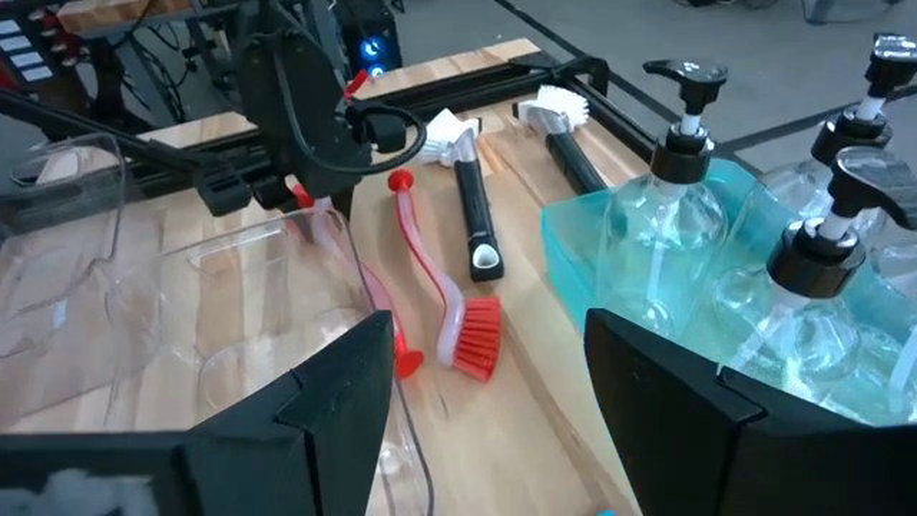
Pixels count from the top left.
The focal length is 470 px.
tool tip to the red-bristled brush at column 469, row 331	9.9 in.
